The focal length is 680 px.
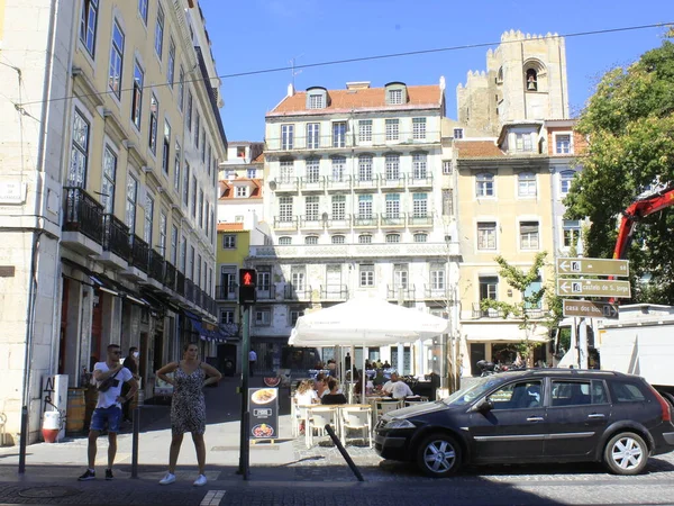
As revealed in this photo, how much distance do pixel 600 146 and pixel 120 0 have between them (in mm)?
14218

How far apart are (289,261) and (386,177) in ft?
34.2

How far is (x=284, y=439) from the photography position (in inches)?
507

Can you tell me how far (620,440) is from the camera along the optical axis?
9195 mm

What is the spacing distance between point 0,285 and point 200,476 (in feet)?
19.2

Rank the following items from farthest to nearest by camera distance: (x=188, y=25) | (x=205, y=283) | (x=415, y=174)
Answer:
1. (x=415, y=174)
2. (x=205, y=283)
3. (x=188, y=25)

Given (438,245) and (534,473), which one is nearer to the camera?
(534,473)

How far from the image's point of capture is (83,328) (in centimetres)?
1486

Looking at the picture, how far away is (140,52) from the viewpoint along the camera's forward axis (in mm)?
19203

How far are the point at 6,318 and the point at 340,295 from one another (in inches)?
1466

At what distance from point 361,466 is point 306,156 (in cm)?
4555

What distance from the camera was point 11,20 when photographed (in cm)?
1245

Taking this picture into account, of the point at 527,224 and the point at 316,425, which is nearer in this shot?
the point at 316,425

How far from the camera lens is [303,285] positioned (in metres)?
49.3

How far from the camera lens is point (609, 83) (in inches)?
848

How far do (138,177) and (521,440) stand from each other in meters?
13.9

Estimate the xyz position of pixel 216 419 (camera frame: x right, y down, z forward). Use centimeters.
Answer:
(-282, 389, 1580)

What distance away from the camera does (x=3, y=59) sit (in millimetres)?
12320

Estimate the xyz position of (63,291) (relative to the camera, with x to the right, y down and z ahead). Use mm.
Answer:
(-5684, 805, 14070)

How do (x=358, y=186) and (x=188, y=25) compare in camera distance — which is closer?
(x=188, y=25)

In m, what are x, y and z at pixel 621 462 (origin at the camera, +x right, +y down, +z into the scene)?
(3.86, 2.84, 9.19)

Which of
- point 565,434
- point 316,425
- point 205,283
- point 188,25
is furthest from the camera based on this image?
point 205,283

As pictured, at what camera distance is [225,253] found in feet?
169
